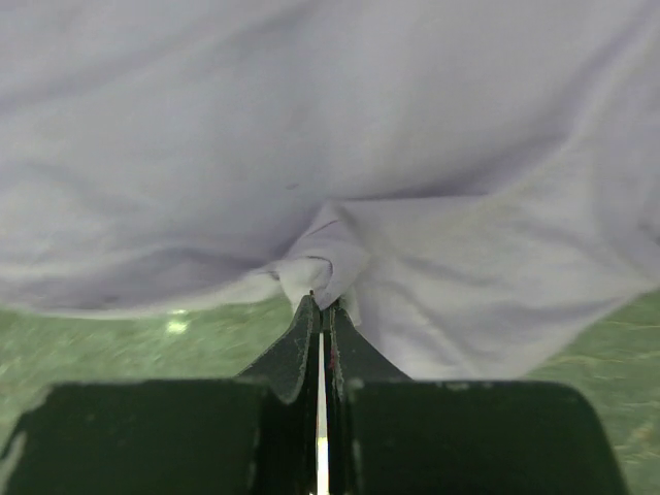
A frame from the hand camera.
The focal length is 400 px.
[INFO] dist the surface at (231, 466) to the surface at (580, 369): 31 cm
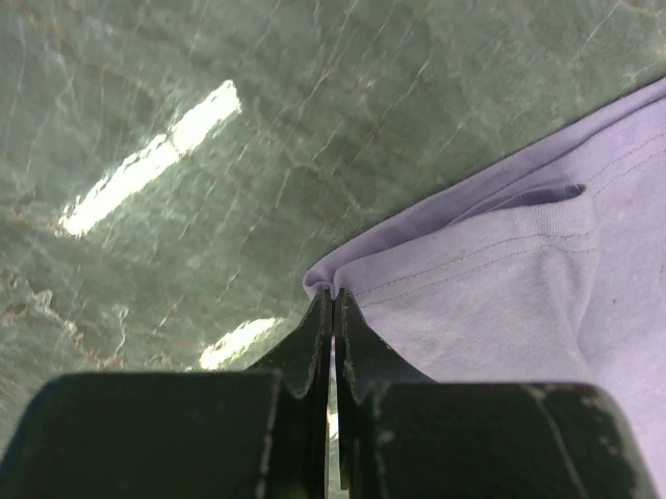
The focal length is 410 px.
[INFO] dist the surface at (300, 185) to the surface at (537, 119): 9 cm
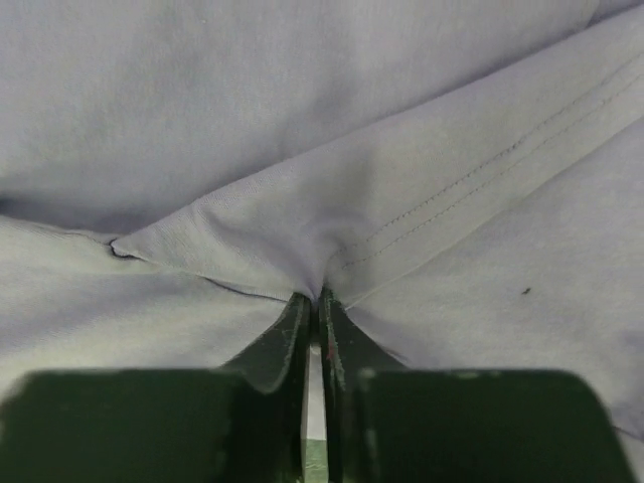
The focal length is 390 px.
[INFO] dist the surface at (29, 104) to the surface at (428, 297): 16 cm
